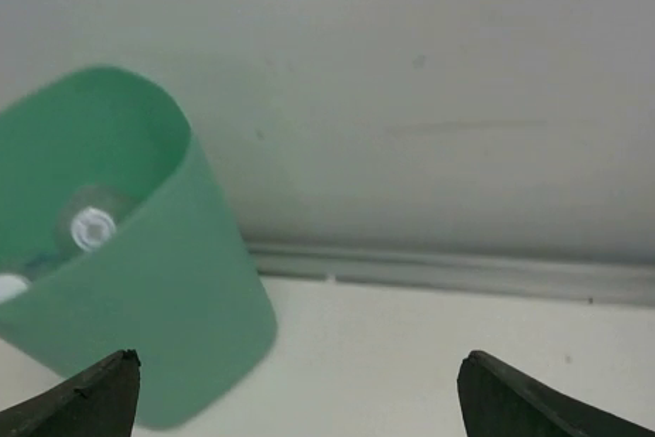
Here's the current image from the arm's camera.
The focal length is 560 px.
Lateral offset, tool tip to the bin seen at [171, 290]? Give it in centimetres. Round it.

It comes to 10 centimetres to the left.

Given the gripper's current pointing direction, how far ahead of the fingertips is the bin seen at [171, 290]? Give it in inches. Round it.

I'd say 7 inches.

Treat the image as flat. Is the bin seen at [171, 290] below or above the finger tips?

The bin seen at [171, 290] appears above the finger tips in the image.

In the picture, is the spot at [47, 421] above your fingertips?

No.

